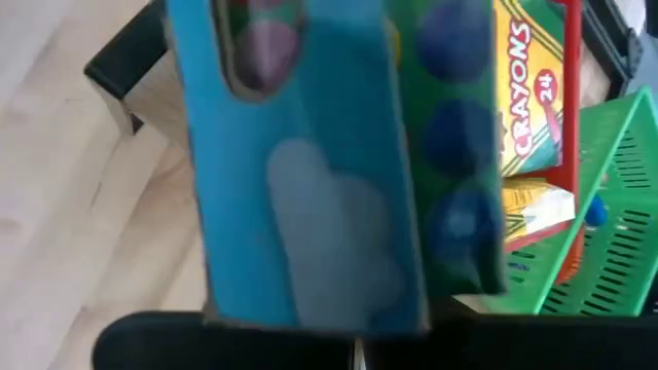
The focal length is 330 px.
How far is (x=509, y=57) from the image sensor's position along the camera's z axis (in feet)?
0.419

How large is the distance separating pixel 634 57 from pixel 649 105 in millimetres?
531

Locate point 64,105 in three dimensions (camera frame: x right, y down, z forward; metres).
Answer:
(-0.177, -0.056, 0.223)

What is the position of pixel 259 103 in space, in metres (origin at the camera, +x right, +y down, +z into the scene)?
(-0.009, -0.012, 0.047)

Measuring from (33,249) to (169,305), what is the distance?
0.098 metres

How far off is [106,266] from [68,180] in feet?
0.219

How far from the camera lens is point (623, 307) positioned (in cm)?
20.3

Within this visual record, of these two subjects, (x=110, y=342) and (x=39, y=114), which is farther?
(x=39, y=114)

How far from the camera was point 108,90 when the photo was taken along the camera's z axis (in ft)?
0.293

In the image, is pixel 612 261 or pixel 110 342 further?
pixel 612 261

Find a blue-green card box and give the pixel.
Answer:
[320, 176]

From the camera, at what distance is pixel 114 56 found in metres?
0.088

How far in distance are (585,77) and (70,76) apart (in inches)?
26.52

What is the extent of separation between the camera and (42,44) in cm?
21.5

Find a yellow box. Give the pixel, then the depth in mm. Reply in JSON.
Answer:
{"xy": [526, 93], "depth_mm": 134}

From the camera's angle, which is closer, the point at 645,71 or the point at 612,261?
the point at 612,261

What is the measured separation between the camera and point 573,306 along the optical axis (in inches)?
8.63

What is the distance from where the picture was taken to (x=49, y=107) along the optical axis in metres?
0.219

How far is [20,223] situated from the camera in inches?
8.53
